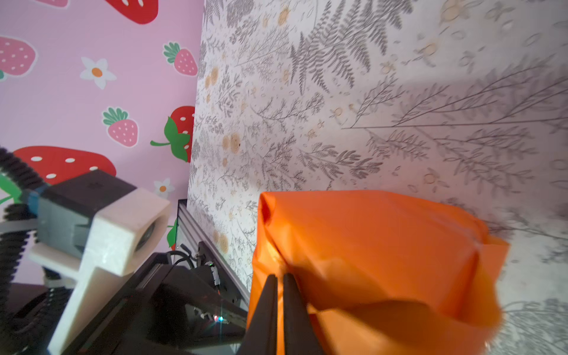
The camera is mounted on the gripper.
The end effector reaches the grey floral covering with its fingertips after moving 10.7 cm to the right, 6.6 cm up and 12.5 cm forward.
